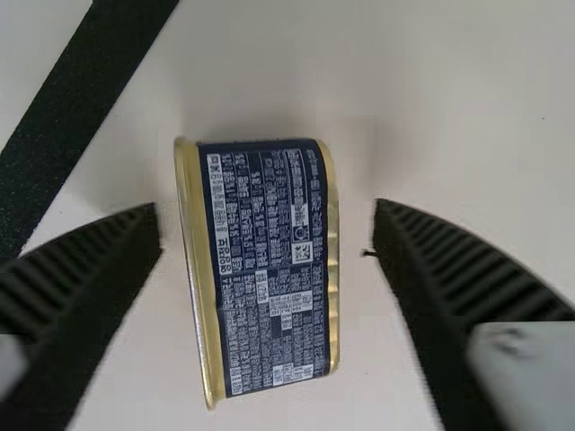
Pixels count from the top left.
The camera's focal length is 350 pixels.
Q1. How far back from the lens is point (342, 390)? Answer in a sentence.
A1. It's 7.5 in away.

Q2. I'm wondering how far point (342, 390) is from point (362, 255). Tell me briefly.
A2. approx 3.1 in

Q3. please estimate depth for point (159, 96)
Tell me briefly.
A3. 5.5 in from the camera.

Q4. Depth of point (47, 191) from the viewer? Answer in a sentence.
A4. It's about 5.5 in away.

